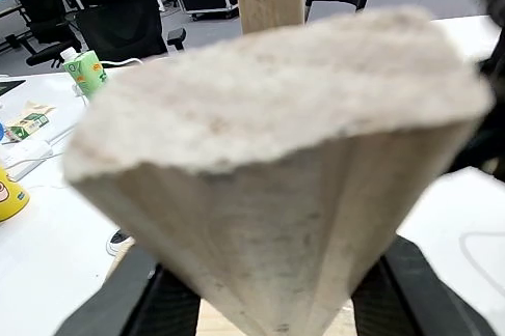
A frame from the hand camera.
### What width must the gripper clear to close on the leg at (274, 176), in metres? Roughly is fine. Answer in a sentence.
From the image, the width of the leg at (274, 176) is estimated at 0.04 m.

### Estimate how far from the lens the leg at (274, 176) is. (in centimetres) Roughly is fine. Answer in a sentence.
In this image, the depth of the leg at (274, 176) is roughly 4 cm.

